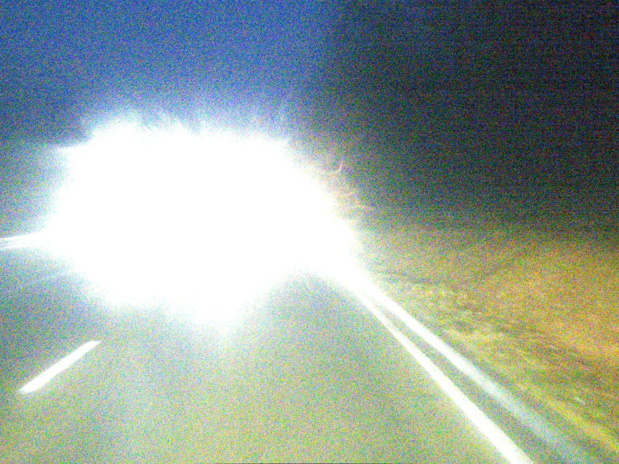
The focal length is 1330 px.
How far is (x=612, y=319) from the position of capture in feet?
46.9

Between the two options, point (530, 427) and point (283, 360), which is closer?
point (530, 427)

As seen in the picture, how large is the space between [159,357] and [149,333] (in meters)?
3.04

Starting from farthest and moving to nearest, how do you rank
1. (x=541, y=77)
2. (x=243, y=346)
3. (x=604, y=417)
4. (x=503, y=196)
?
(x=503, y=196) → (x=541, y=77) → (x=243, y=346) → (x=604, y=417)

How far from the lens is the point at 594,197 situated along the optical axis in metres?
25.9

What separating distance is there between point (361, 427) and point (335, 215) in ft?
148

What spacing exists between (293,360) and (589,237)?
1096 cm

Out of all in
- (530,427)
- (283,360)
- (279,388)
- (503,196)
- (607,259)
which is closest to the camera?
(530,427)

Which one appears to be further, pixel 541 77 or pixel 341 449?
pixel 541 77

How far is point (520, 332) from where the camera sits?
51.2 ft

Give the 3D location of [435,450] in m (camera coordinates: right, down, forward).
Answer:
(0.81, 1.39, 8.50)

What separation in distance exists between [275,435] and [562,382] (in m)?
2.88

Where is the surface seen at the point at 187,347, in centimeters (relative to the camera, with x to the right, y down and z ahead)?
(-135, 126, 1459)

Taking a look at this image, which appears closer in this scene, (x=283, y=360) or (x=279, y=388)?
(x=279, y=388)

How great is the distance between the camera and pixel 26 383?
37.0 feet

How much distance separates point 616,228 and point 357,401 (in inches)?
485

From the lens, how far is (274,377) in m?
12.2

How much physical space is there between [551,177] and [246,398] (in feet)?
73.1

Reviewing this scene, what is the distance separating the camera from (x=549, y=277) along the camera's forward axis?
19.3 metres

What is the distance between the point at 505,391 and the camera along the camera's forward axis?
1103cm

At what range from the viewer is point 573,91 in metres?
27.8

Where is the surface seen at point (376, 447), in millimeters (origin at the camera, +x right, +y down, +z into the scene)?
(446, 1434, 8861)

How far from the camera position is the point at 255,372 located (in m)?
12.3
